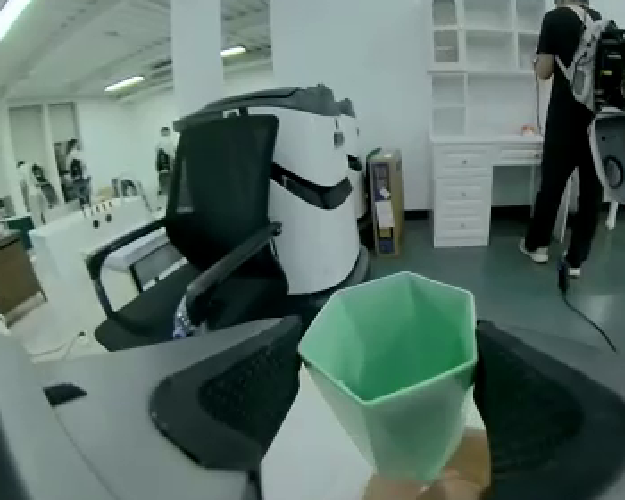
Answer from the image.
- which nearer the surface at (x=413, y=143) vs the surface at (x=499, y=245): The surface at (x=499, y=245).
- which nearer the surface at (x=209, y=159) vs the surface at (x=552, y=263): The surface at (x=209, y=159).
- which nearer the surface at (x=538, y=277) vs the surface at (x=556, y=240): The surface at (x=538, y=277).
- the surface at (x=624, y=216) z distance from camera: 140 cm.
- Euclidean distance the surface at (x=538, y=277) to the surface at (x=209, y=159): 175 cm.
